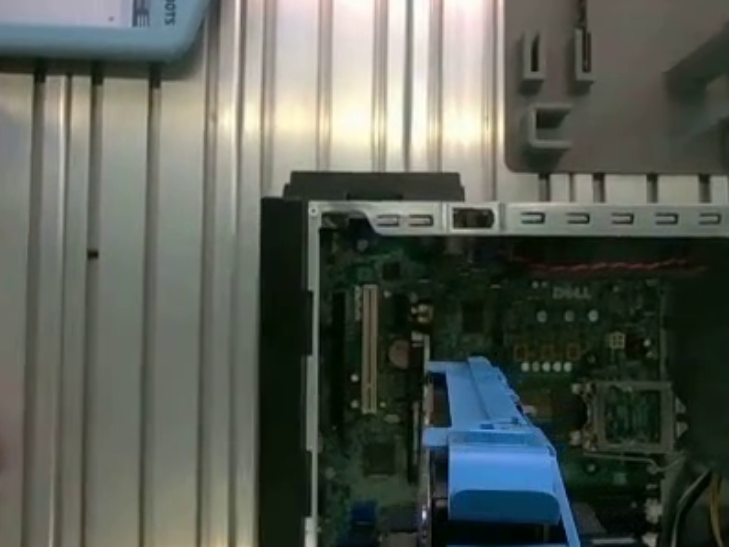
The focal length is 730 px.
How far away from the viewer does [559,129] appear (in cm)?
50.6

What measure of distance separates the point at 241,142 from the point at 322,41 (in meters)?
0.094

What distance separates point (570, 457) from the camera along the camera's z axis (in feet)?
1.633

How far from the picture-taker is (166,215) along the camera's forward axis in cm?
53.2

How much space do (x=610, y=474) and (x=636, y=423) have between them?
0.040 m

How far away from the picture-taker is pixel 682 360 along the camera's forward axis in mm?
475

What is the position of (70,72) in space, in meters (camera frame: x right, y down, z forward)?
(-0.209, -0.144, 0.537)

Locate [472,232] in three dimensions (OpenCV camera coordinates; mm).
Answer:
(52, -20, 347)

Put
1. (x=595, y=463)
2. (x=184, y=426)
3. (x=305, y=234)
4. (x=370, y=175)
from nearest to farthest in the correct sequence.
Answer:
1. (x=305, y=234)
2. (x=370, y=175)
3. (x=595, y=463)
4. (x=184, y=426)

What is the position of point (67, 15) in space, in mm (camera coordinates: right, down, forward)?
(-200, -175, 507)

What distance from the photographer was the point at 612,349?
1.624 feet

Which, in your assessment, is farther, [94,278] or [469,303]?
[94,278]

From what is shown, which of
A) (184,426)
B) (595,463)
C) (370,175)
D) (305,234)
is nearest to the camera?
(305,234)

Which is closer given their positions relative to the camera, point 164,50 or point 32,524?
point 164,50

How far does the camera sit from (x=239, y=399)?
52.8cm

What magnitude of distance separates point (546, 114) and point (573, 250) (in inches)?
6.26

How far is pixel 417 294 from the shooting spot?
50.2cm

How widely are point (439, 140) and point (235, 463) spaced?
272 millimetres

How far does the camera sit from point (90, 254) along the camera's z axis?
539mm

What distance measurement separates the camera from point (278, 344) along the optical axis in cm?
34.7

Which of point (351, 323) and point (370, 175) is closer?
point (370, 175)

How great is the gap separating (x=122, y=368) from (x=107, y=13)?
0.244m

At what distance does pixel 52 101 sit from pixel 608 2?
0.406 metres
